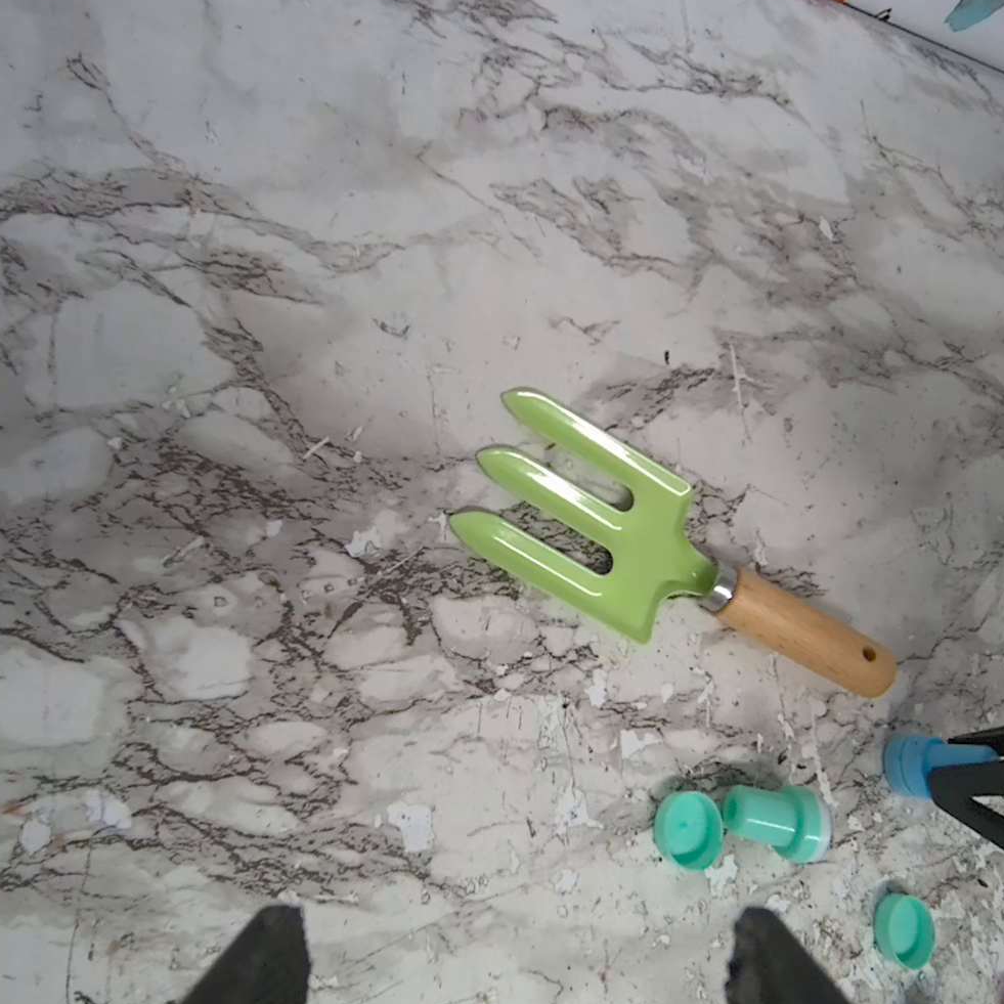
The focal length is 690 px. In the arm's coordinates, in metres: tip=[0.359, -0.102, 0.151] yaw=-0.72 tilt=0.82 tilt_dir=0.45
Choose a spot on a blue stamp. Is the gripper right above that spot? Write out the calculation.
Blue stamp: at (907, 764)
Where the gripper would land: (338, 829)
Error right in the image ≈ 0.227 m
Error up in the image ≈ 0.017 m
Image right, in the arm's axes = (cos(yaw), sin(yaw)) = (cos(-0.72), sin(-0.72)) = (0.752, -0.659)
Image up, in the arm's axes = (-sin(yaw), cos(yaw)) = (0.659, 0.752)
Move = error right × image right + error up × image up = 0.227 × (0.752, -0.659) + 0.017 × (0.659, 0.752) = (0.182, -0.137) m
Goal = tip + move = (0.359, -0.102) + (0.182, -0.137) = (0.541, -0.239) m
Distance to move = √(0.182² + (-0.137)²) = 0.228 m
Lined up (within 0.02 m)? 0.228 ≥ 0.02, so no
